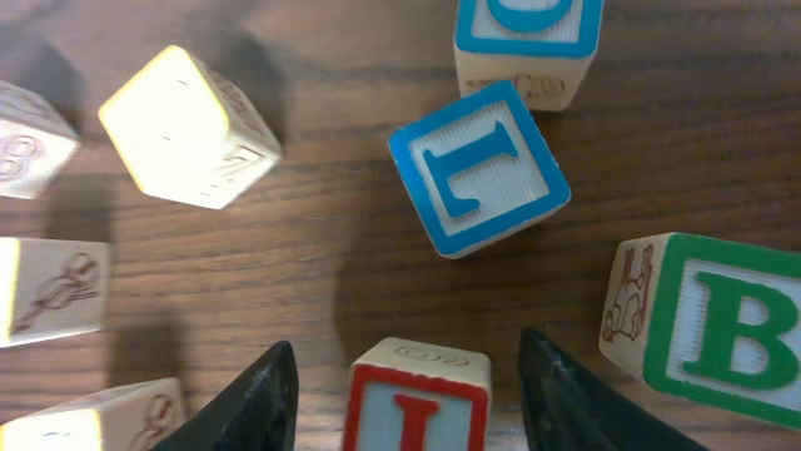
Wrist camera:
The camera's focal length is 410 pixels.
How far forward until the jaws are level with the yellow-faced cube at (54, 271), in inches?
1.2 inches or so.
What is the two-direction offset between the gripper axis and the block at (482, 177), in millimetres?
Go 18 millimetres right and 44 millimetres up.
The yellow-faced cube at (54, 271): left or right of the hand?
Left for the yellow-faced cube at (54, 271).
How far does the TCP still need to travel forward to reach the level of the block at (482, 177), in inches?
0.4 inches ahead.
